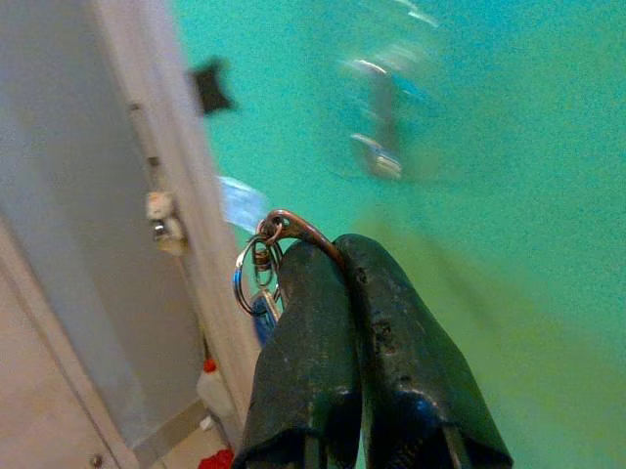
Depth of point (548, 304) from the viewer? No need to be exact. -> 11 cm or so.
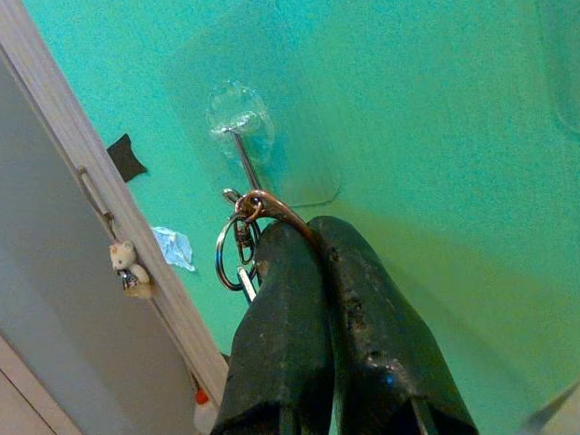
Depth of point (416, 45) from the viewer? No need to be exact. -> 8 cm or so.
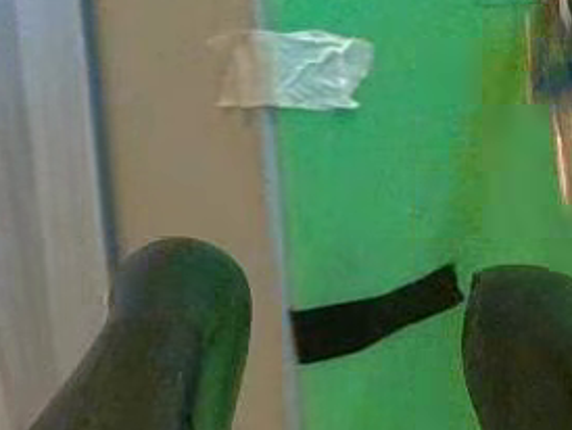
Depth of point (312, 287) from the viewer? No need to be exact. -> 21 cm or so.
